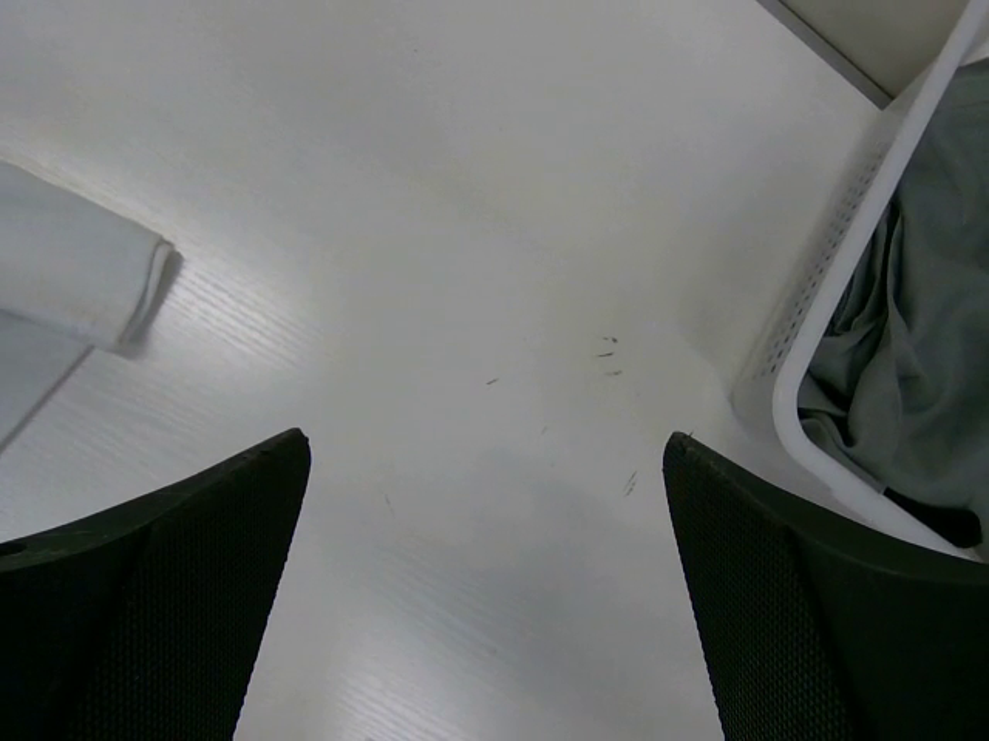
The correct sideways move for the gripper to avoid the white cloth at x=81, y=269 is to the right.
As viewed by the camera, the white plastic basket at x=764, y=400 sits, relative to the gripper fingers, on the right.
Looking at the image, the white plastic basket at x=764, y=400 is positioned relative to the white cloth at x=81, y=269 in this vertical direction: down.
